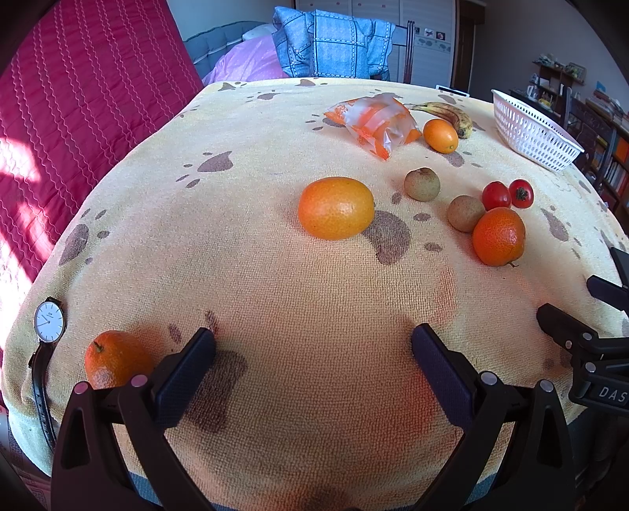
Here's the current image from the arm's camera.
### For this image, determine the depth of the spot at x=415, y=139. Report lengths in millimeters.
Its depth is about 227 mm.

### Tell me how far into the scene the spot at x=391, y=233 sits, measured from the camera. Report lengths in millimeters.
Depth: 152 mm.

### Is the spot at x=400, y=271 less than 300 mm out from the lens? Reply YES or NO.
YES

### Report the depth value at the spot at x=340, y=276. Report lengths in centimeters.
13.4 cm or so.

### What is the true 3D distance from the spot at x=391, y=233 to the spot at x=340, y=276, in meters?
About 0.049 m apart.

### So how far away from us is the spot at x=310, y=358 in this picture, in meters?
0.106 m or so.

